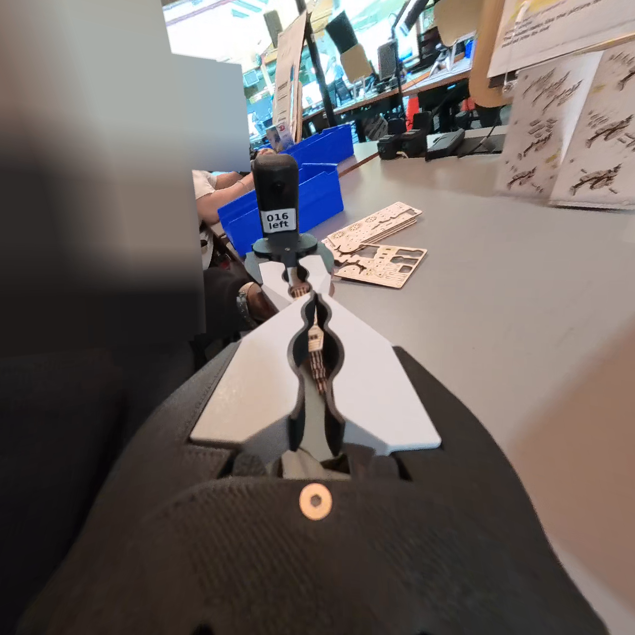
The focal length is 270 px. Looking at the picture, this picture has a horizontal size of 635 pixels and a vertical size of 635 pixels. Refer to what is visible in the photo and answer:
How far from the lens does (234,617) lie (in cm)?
3.8

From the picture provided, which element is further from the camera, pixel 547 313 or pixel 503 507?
pixel 547 313

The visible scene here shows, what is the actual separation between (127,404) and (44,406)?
6.3cm

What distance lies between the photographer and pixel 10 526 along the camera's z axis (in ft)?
0.458

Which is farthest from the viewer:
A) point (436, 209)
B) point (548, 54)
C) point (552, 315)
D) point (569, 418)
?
point (436, 209)

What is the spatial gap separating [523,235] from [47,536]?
53.4 centimetres

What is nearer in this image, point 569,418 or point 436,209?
point 569,418

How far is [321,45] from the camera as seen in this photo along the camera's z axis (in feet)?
16.065

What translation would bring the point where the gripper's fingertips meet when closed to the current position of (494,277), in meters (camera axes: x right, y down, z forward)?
(0.215, -0.034, 0.170)

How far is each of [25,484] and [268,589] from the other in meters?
0.199

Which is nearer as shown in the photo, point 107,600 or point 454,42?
point 107,600

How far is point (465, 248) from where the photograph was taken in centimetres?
38.2

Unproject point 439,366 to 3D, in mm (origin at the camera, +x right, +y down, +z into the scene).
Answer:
(120, 49, 263)

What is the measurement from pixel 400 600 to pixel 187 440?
52mm

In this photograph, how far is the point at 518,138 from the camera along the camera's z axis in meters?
0.397

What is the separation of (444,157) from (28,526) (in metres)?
0.887

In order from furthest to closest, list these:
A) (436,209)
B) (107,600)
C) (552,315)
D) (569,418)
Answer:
(436,209) → (552,315) → (569,418) → (107,600)

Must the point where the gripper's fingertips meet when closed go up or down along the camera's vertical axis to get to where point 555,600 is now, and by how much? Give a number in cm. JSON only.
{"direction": "down", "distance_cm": 5.8}

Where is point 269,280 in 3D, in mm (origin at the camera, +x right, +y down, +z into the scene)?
(-44, -34, 246)

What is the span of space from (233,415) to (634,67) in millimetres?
522

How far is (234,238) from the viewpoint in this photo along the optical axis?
1.911ft

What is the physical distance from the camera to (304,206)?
0.617 meters

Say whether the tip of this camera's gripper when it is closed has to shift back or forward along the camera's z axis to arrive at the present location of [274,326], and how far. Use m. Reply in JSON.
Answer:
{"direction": "back", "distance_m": 0.049}

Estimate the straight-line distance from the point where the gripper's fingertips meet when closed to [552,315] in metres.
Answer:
0.253

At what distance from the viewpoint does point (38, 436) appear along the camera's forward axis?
167 mm

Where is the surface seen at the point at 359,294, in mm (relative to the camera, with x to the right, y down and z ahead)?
(62, -34, 396)

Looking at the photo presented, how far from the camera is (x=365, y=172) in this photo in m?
0.835
